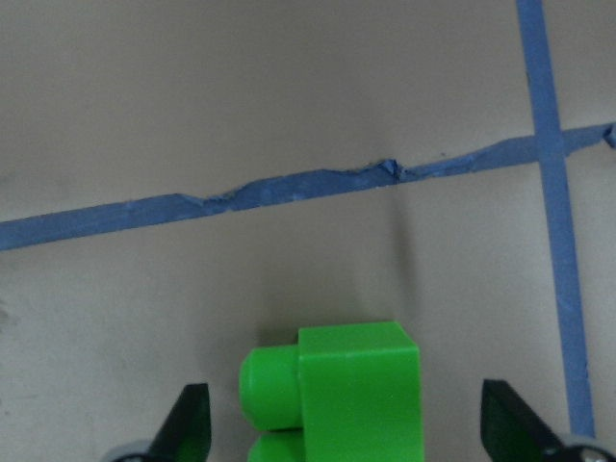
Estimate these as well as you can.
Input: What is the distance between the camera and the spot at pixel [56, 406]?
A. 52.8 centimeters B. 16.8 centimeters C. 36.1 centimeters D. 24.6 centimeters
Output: B
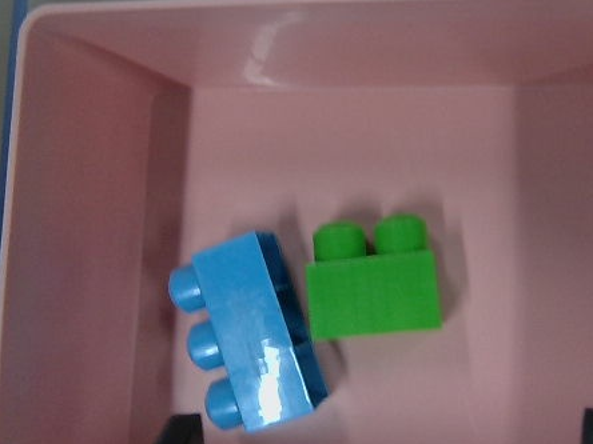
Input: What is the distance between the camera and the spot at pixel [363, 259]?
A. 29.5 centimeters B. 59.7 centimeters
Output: A
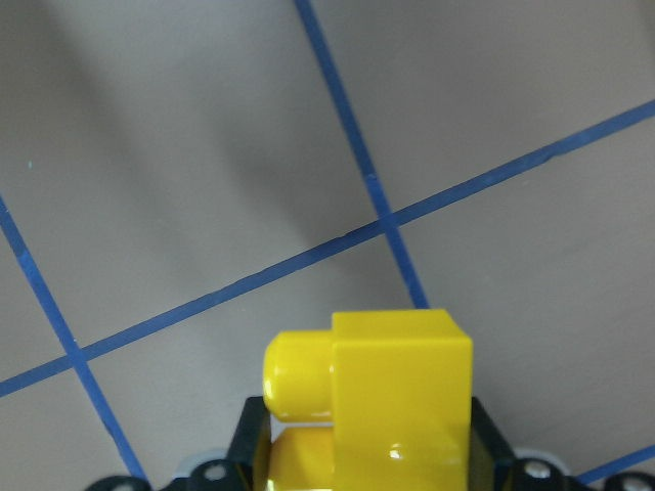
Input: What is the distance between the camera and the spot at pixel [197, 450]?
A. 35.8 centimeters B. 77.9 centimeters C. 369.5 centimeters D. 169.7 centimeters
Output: A
